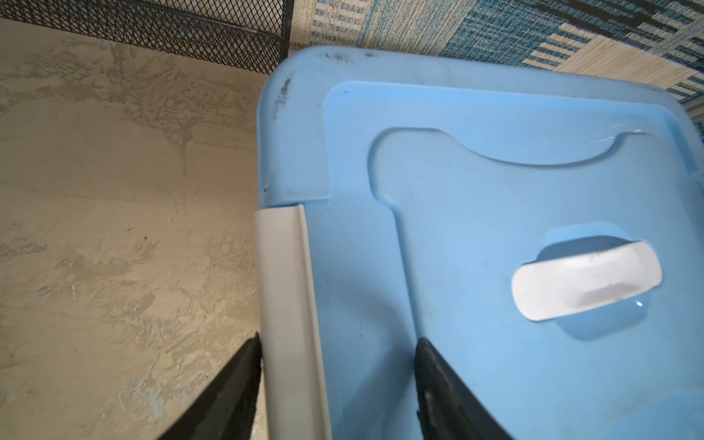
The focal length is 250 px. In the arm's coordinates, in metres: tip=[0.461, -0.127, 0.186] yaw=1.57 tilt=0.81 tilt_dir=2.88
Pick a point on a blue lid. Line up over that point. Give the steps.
Blue lid: at (453, 167)
Going straight down, the gripper lands at: (335, 354)
Gap right in the image ≈ 0.059 m
Gap up in the image ≈ 0.077 m
Image right, in the arm's axes = (cos(yaw), sin(yaw)) = (cos(1.57), sin(1.57)) = (0.001, 1.000)
Image up, in the arm's axes = (-sin(yaw), cos(yaw)) = (-1.000, 0.001)
Move = gap right * image right + gap up * image up = 0.059 * (0.001, 1.000) + 0.077 * (-1.000, 0.001) = (-0.077, 0.059) m
Goal = tip + move = (0.461, -0.127) + (-0.077, 0.059) = (0.384, -0.068) m
Distance to move = sqrt((-0.077)^2 + 0.059^2) = 0.097 m
Lined up before the move (within 0.02 m)? 0.097 >= 0.02, so no
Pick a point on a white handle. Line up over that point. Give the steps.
White handle: at (570, 285)
Going straight down, the gripper lands at: (335, 354)
Gap right in the image ≈ 0.120 m
Gap up in the image ≈ 0.024 m
Image right, in the arm's axes = (cos(yaw), sin(yaw)) = (cos(1.57), sin(1.57)) = (0.001, 1.000)
Image up, in the arm's axes = (-sin(yaw), cos(yaw)) = (-1.000, 0.001)
Move = gap right * image right + gap up * image up = 0.120 * (0.001, 1.000) + 0.024 * (-1.000, 0.001) = (-0.024, 0.120) m
Goal = tip + move = (0.461, -0.127) + (-0.024, 0.120) = (0.437, -0.007) m
Distance to move = sqrt((-0.024)^2 + 0.120^2) = 0.122 m
Lined up before the move (within 0.02 m)? 0.122 >= 0.02, so no
